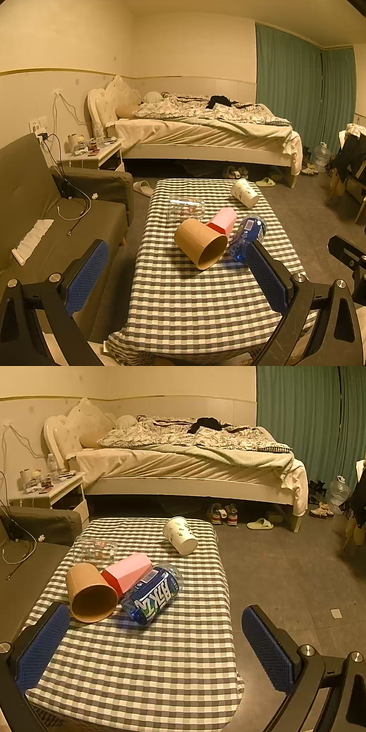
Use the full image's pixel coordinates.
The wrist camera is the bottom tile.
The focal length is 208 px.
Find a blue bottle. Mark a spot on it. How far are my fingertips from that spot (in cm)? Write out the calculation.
Where the fingertips would meet: at (158, 601), depth ≈ 12.9 cm
Blue bottle: at (153, 598), depth ≈ 33.6 cm
Ahead = object depth - fingertip depth = 33.6 - 12.9 = 20.7 cm
Right of the fingertips ≈ -0.6 cm
Down from the fingertips ≈ 5.3 cm
Straight-line distance = √(ahead² + right² + down²) = √(20.7² + (-0.6)² + 5.3²) = 21.4 cm
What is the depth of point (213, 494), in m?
1.497
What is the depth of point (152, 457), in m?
1.437
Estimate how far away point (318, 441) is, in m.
2.182
